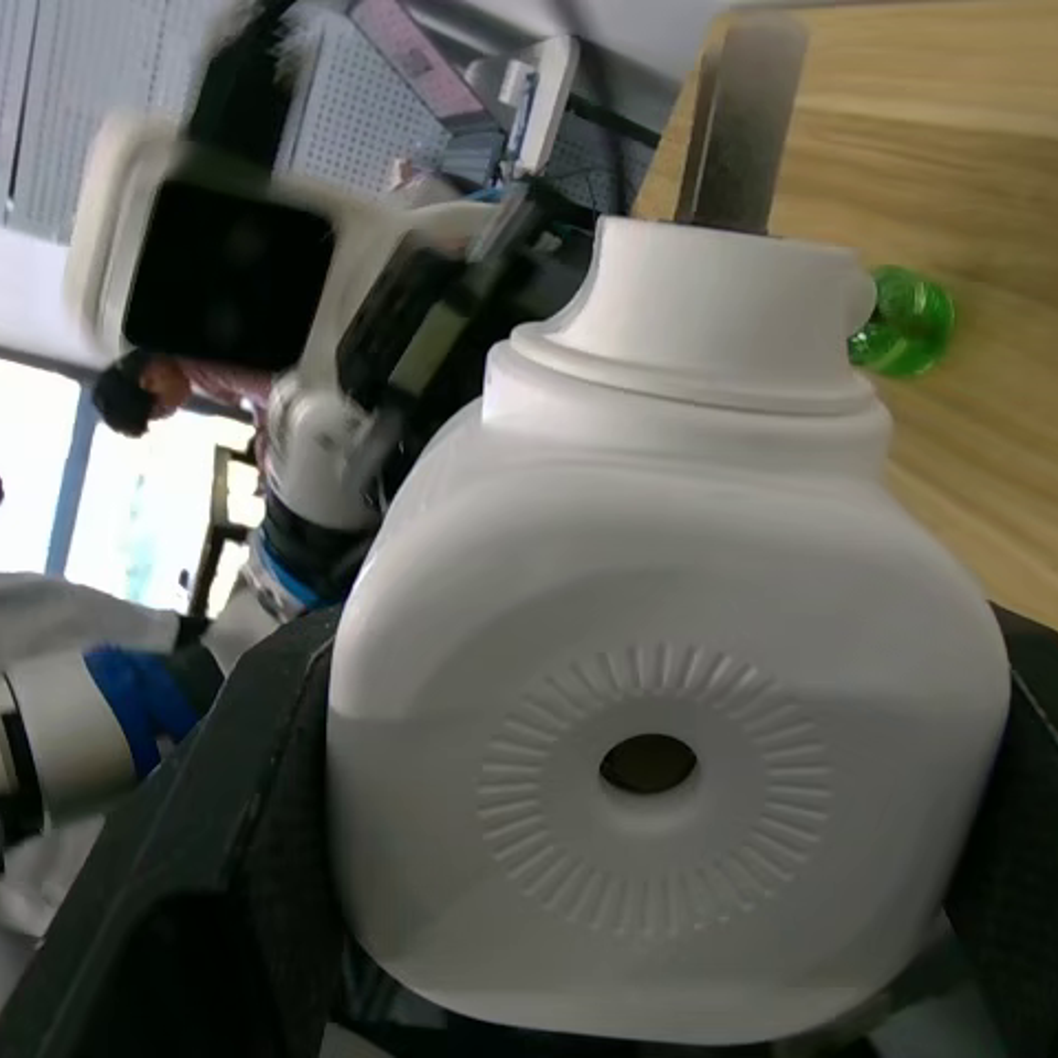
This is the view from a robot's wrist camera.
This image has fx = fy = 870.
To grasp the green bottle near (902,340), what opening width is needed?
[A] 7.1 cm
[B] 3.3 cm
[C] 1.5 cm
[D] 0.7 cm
[B]
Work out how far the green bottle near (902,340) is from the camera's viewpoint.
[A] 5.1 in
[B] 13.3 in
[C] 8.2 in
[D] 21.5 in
[B]
